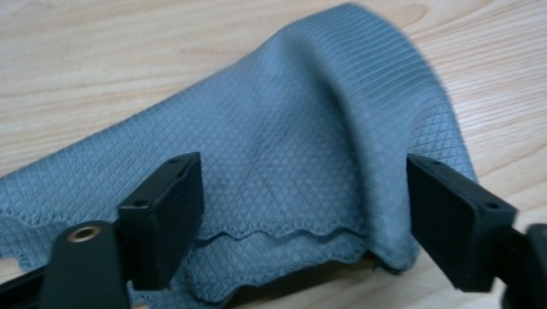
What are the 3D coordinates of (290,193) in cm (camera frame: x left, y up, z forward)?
(-0.6, -1.3, 9.1)

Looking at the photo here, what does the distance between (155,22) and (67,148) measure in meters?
0.098

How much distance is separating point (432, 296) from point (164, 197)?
0.096 m

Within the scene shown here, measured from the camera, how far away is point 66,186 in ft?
0.285

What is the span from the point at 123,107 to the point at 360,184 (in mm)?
113

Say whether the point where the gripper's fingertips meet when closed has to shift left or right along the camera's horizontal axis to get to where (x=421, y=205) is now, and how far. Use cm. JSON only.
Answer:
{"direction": "right", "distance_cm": 3.2}

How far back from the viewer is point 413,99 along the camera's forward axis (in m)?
0.094

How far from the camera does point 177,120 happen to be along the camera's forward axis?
10.1 cm

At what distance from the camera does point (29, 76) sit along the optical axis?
14.0cm

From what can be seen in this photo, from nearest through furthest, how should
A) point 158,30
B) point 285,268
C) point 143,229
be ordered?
point 143,229 → point 285,268 → point 158,30

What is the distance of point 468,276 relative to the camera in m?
0.064

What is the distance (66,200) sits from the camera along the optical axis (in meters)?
0.086

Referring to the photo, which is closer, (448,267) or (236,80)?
(448,267)

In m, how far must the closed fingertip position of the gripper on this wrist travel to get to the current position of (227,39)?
0.087

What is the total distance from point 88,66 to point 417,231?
165 millimetres

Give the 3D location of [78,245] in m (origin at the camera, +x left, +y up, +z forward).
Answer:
(0.039, -0.018, 0.056)

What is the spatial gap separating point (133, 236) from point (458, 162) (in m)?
0.100

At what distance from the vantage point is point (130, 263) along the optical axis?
0.208 ft

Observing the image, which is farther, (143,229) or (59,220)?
(59,220)

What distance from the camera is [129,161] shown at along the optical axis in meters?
0.095

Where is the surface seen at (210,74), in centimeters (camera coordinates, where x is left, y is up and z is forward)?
(3.2, 4.1, 14.1)

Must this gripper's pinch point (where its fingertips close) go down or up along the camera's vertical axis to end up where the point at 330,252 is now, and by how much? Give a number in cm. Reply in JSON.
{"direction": "down", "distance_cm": 2.2}

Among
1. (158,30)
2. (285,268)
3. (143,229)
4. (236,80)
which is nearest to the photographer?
(143,229)

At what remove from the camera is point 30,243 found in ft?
0.302

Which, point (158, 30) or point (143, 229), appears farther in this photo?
point (158, 30)

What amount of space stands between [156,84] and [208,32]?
0.042 m

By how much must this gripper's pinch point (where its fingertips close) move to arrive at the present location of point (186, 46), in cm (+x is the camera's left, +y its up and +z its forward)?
(5.6, 6.5, 3.5)
